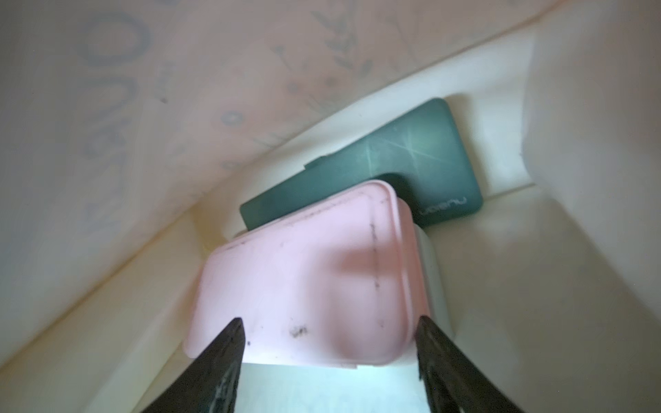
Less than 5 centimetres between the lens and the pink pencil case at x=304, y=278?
no
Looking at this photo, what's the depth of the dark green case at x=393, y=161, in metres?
It's roughly 0.158 metres from the lens.
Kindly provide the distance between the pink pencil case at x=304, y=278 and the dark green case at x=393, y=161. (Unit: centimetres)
Roughly 9.2 centimetres.
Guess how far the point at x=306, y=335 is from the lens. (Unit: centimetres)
I'd say 11.9 centimetres.
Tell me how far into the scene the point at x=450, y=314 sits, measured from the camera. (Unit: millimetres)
It's roughly 136 millimetres from the lens.
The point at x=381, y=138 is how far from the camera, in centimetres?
Estimated at 16.1 centimetres.
